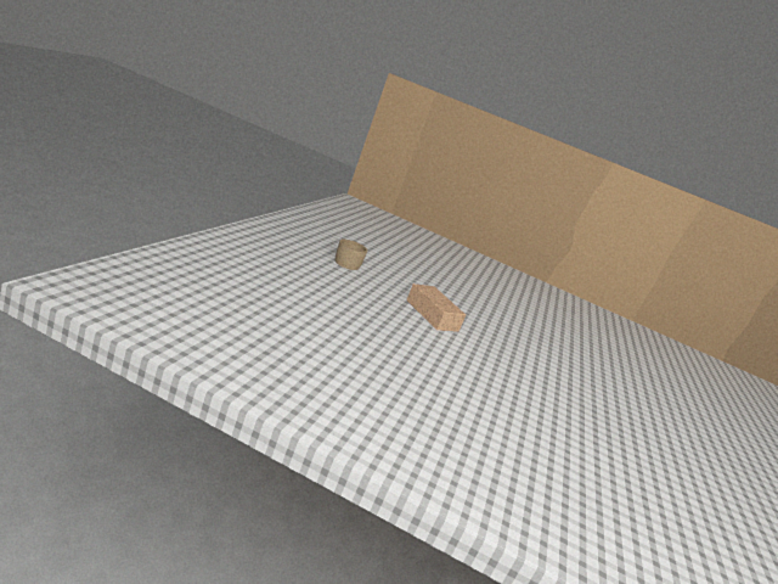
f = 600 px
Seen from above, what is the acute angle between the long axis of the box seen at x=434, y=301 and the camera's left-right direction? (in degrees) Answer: 60 deg
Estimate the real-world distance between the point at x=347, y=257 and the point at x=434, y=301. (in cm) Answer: 15.4 centimetres
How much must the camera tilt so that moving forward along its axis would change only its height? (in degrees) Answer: 70 deg
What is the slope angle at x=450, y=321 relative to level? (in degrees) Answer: 90 deg
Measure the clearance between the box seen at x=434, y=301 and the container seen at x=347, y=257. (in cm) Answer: 9.2 centimetres
